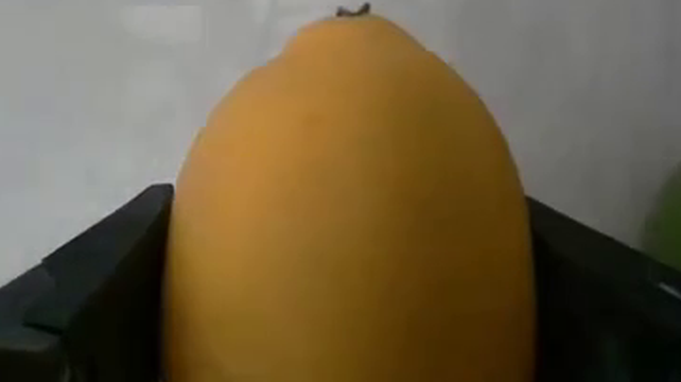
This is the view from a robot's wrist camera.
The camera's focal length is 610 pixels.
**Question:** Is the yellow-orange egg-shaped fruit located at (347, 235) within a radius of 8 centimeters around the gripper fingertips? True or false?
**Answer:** true

